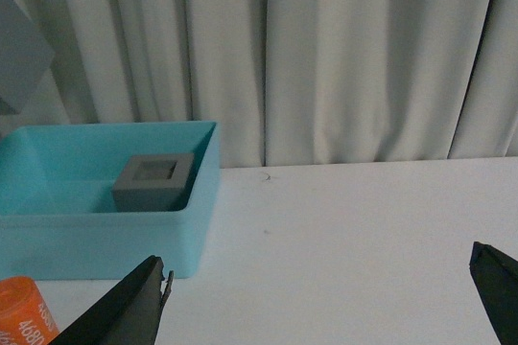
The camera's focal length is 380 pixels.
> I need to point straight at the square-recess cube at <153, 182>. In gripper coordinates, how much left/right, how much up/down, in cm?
Left 15.6 cm, down 18.0 cm
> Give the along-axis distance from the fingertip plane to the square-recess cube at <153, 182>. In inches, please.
13.1 in
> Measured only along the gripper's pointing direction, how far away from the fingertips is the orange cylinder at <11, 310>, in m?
0.140 m
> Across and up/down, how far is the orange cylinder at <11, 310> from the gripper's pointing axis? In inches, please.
Left 8.9 in, down 7.4 in
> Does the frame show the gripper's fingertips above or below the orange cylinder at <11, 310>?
Above
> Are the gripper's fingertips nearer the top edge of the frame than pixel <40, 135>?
No
